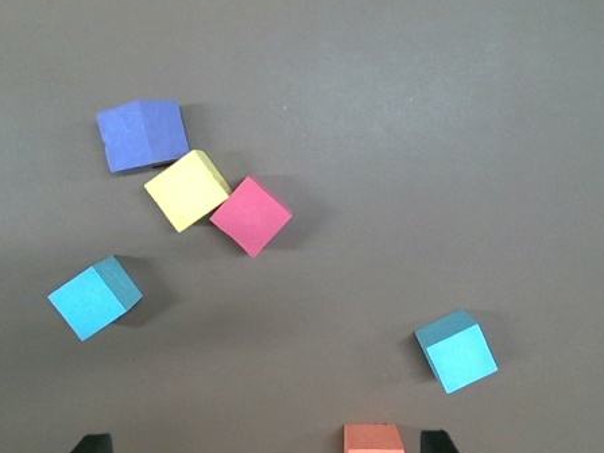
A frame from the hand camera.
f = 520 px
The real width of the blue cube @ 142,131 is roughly 7.9 cm.
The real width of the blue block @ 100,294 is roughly 7.6 cm.
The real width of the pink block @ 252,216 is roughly 5.8 cm.
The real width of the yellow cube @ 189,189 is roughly 6.7 cm.
